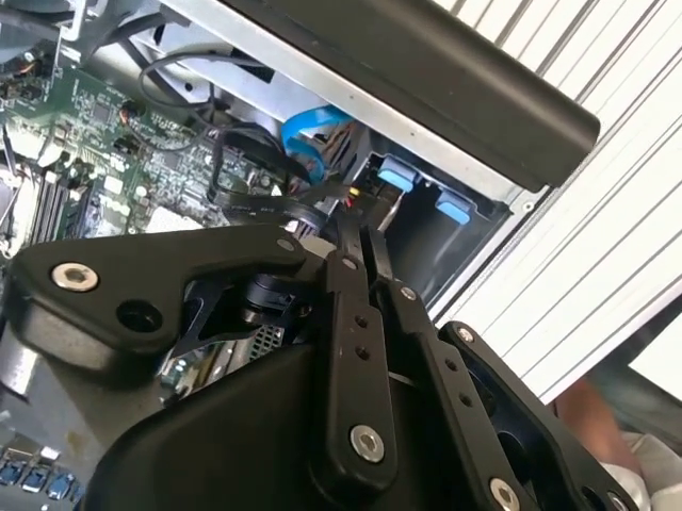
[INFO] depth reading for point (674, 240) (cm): 36.5
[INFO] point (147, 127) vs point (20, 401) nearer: point (20, 401)
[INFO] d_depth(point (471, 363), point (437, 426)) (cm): 3.1
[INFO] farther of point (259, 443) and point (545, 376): point (545, 376)
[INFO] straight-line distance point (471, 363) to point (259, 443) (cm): 6.7
